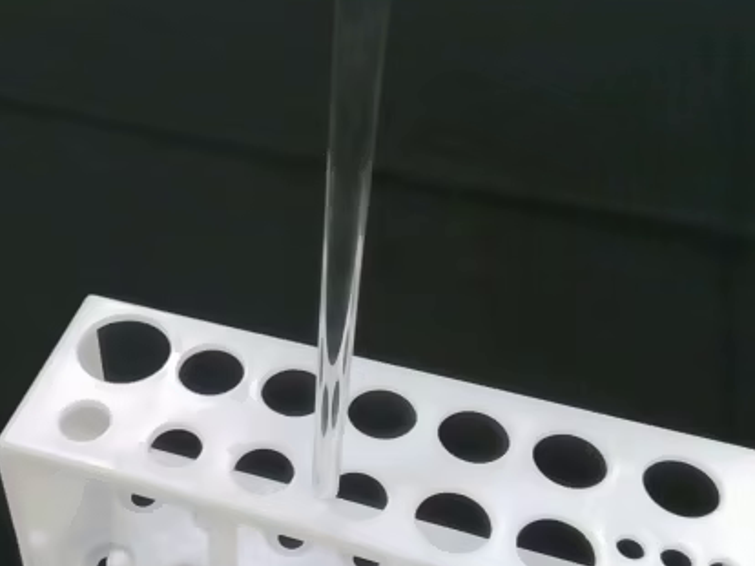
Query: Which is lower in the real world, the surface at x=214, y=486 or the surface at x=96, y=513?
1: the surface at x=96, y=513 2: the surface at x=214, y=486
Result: 1
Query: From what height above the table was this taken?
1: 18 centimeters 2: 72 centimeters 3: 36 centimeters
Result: 3
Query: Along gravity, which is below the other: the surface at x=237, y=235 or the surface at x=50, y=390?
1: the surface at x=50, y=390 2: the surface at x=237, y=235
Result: 2
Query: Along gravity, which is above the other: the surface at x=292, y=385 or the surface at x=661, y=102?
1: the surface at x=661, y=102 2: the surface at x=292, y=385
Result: 2
